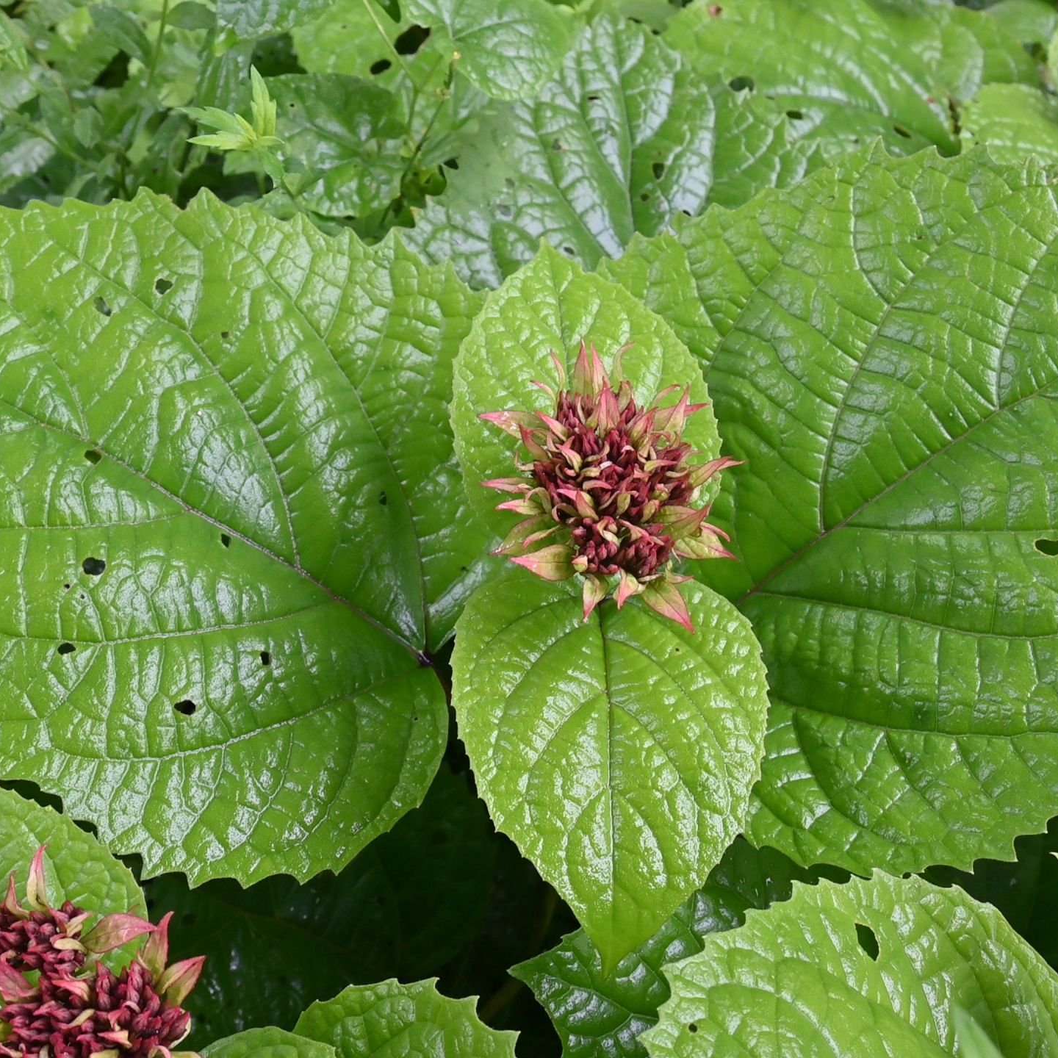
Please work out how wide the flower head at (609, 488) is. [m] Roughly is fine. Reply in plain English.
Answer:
0.06m or so.
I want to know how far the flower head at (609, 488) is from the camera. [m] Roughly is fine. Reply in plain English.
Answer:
I'd estimate 0.38m.
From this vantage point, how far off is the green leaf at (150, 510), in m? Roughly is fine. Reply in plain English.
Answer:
Close to 0.43m.
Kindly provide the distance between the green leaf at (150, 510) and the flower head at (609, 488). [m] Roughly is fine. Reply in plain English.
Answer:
Just about 0.14m.
